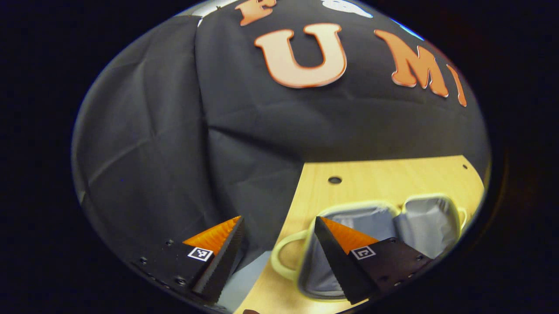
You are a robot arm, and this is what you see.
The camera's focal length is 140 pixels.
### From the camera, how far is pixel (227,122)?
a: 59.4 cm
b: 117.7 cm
a: 59.4 cm

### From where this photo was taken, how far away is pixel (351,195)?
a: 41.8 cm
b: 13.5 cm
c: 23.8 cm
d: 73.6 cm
a: 41.8 cm

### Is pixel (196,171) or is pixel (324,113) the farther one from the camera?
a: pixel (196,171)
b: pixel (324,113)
a: pixel (196,171)

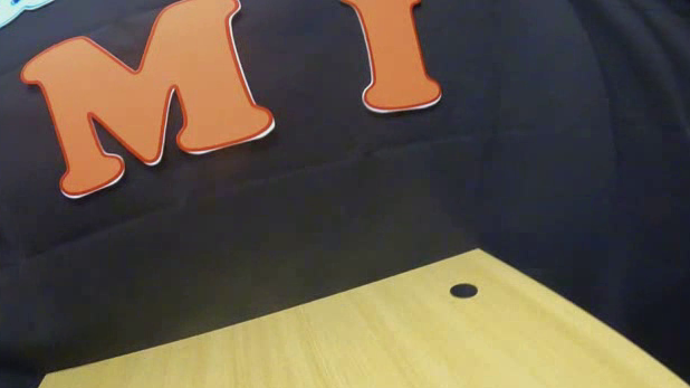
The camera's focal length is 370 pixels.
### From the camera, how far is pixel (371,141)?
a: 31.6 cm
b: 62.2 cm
b: 62.2 cm

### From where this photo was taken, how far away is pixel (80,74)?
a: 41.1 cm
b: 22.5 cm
a: 41.1 cm

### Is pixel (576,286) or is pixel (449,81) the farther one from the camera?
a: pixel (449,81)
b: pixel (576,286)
b: pixel (576,286)

